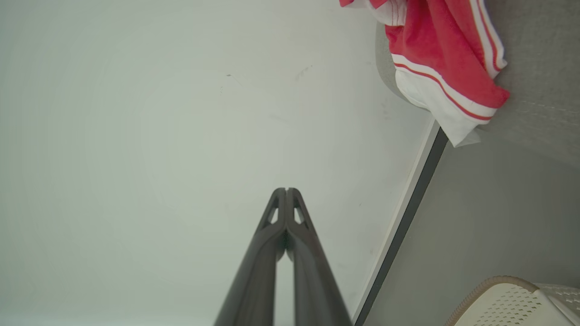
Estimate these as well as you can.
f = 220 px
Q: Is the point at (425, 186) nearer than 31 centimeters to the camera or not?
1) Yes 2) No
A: 2
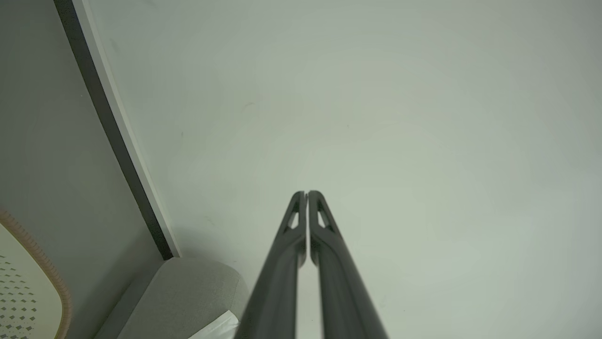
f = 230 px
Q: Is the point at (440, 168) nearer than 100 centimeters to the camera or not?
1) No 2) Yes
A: 2
